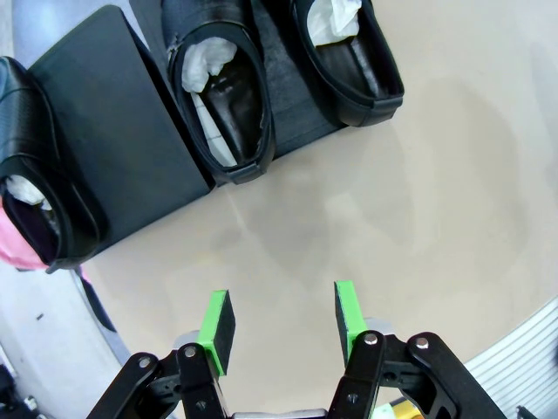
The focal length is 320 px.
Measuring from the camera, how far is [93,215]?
307 millimetres

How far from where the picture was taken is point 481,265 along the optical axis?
0.38 m

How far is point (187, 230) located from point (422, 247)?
304 mm

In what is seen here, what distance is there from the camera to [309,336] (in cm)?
39.9

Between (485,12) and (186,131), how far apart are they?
1.570 feet

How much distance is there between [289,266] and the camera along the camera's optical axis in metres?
0.39

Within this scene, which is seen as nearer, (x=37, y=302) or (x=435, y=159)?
(x=435, y=159)

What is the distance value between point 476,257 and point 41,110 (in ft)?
1.88

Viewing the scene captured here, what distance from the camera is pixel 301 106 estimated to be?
0.31m

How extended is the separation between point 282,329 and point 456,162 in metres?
0.32

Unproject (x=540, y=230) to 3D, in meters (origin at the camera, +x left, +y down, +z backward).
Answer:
(-0.401, 0.025, -0.371)

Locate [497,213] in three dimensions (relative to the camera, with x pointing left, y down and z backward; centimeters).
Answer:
(-30.4, -0.2, -37.4)

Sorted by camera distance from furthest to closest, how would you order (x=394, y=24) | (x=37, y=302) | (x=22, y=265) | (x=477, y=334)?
(x=37, y=302) → (x=22, y=265) → (x=477, y=334) → (x=394, y=24)

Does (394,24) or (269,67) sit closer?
(269,67)

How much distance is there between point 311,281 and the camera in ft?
1.29

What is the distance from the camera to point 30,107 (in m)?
0.25

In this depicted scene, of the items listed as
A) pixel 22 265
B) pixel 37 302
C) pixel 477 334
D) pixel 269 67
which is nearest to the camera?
pixel 269 67

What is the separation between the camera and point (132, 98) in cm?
29.2

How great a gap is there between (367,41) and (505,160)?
280 mm

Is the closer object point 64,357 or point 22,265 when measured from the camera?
point 22,265

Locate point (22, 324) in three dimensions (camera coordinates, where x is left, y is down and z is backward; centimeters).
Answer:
(163.1, 69.1, -143.0)

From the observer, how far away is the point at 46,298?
4.566 feet

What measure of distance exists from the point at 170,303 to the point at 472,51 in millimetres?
560
